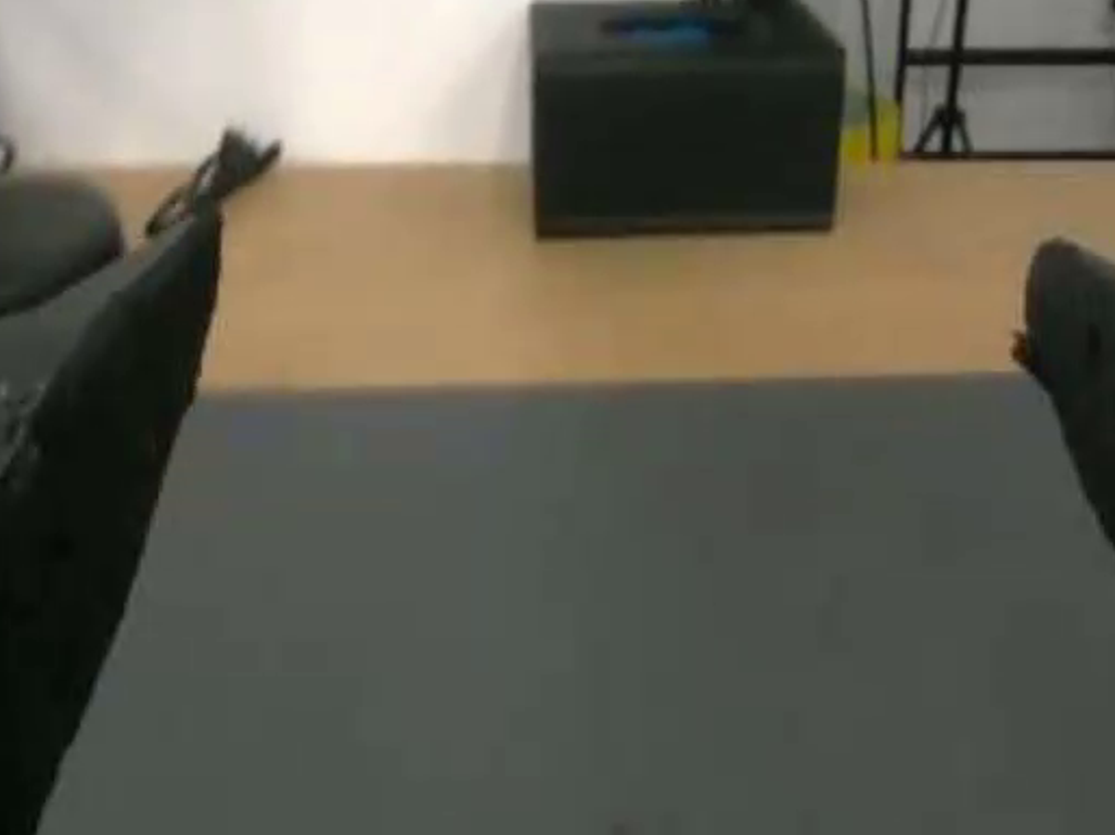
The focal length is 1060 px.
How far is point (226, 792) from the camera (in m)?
0.363
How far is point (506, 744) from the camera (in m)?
0.378
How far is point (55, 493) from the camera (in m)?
0.093
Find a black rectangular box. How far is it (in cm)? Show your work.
Position in the image: (682, 113)
Edge pixels: (532, 118), (840, 118)
Span in the image = 840 - 532 = 308 px
Physical span ≈ 19.9 cm
Depth = focal length · physical span / span in the image = 1060 · 19.9 / 308 = 68.5 cm
